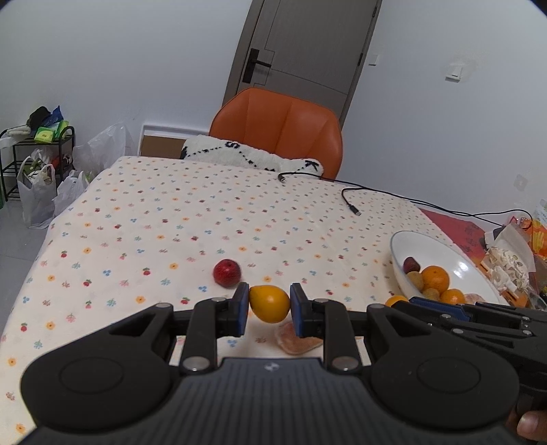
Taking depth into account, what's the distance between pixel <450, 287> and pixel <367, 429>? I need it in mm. About 382 mm.
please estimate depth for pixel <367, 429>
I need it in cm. About 3.6 cm.
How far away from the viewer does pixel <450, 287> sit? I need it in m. About 0.316 m.
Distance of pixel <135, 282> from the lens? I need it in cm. About 19.5 cm.
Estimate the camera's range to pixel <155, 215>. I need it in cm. About 28.4 cm.
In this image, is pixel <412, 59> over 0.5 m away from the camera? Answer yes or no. Yes.
